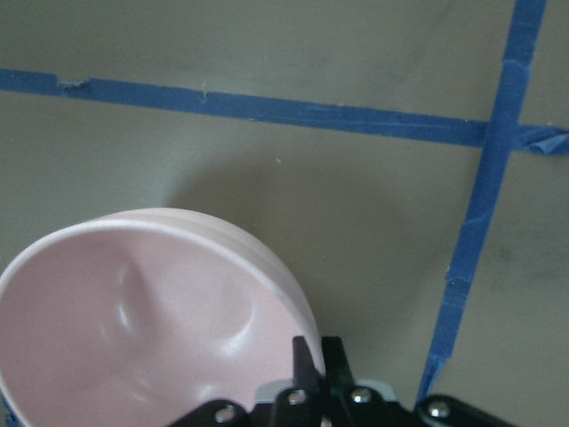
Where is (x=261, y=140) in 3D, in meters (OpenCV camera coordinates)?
(-0.010, -0.031, 0.173)

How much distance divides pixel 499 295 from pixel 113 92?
186 mm

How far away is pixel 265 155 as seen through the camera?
174mm

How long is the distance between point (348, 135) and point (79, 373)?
0.145 m

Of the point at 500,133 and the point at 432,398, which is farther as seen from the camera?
the point at 500,133

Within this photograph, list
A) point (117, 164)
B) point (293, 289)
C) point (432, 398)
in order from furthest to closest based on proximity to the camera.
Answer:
1. point (117, 164)
2. point (293, 289)
3. point (432, 398)

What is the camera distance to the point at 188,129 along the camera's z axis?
0.583ft

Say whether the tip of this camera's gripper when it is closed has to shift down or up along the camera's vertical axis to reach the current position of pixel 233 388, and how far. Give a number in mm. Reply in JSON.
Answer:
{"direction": "down", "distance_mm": 19}

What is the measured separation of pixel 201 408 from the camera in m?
0.108

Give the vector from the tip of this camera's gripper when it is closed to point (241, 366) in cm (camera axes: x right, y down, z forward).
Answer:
(-3.2, 1.0, 2.3)

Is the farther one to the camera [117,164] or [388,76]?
[117,164]

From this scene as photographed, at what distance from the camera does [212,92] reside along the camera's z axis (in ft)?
0.560

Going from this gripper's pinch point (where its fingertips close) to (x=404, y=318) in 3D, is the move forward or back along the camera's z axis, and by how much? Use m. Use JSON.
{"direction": "forward", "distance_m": 0.024}

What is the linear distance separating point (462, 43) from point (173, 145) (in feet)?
0.398

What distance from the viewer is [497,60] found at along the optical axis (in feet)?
0.479

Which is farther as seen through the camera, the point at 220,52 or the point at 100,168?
the point at 100,168

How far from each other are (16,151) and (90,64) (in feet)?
0.201

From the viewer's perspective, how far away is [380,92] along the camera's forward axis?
15.7 cm

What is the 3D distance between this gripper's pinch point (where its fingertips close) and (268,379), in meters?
0.027

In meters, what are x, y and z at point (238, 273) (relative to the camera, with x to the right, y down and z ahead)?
(-0.020, 0.025, 0.176)

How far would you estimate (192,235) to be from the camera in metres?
0.125

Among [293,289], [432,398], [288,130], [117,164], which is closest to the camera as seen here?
[432,398]

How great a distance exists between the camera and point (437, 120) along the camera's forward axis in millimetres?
156

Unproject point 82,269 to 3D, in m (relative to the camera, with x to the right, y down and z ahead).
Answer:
(-0.079, 0.021, 0.161)

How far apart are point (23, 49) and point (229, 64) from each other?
96 mm

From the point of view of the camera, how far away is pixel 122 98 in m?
0.180
